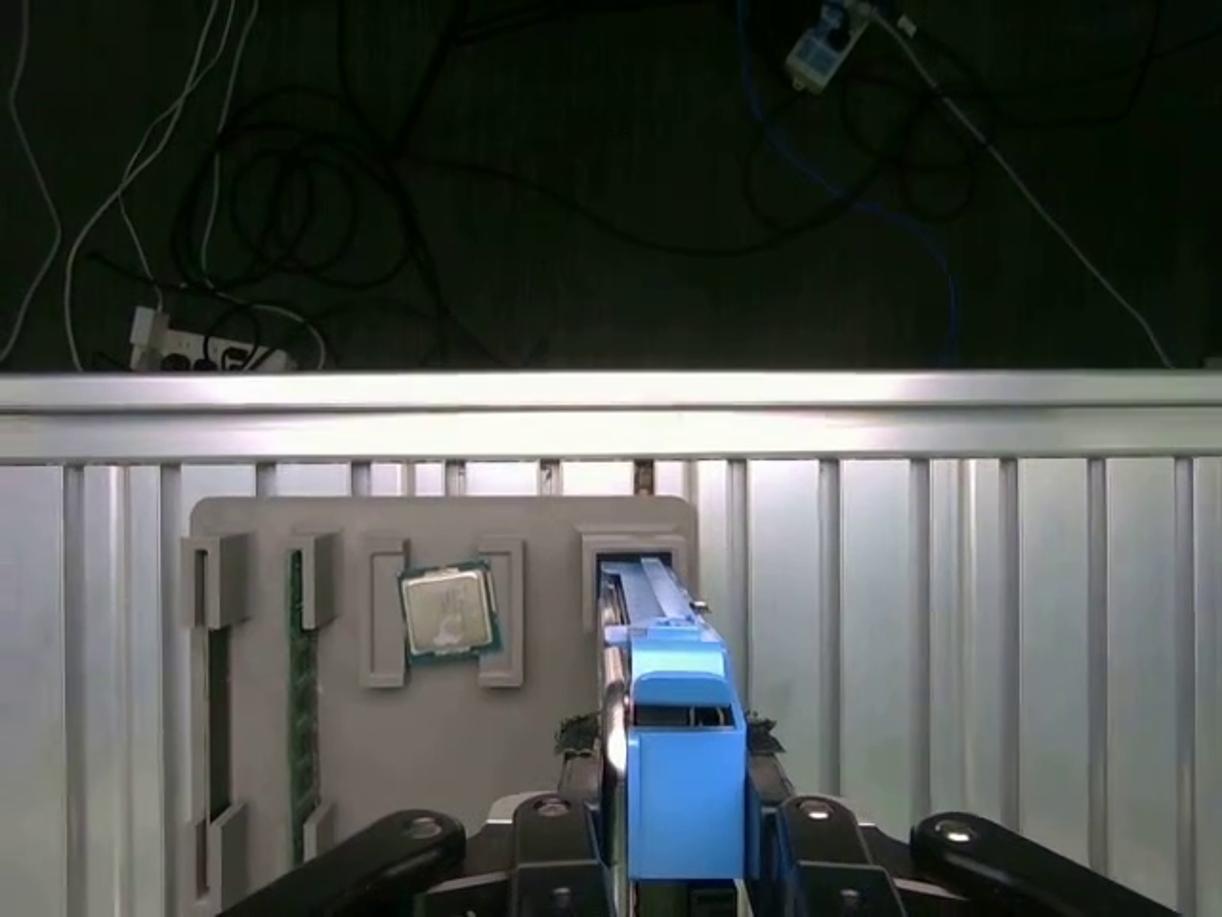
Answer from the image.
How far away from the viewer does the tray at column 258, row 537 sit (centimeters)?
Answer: About 30.6 centimeters
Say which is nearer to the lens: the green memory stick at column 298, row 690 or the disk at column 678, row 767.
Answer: The disk
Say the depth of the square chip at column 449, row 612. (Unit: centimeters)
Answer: About 29.8 centimeters
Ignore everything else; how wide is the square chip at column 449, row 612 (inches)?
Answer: About 1.4 inches
